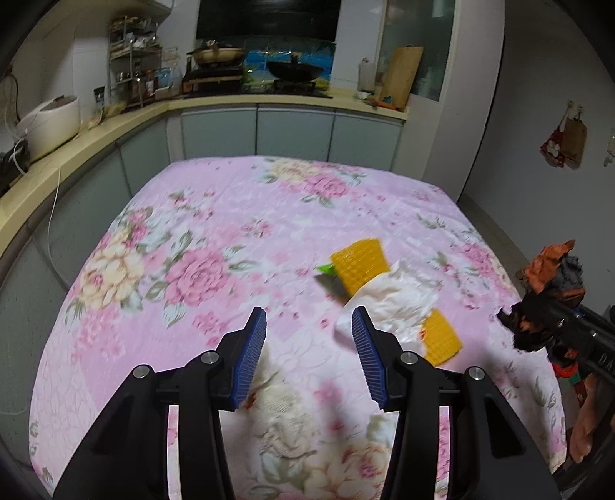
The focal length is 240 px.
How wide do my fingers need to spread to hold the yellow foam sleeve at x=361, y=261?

About 3.8 cm.

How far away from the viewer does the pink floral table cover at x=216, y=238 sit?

About 28.2 cm.

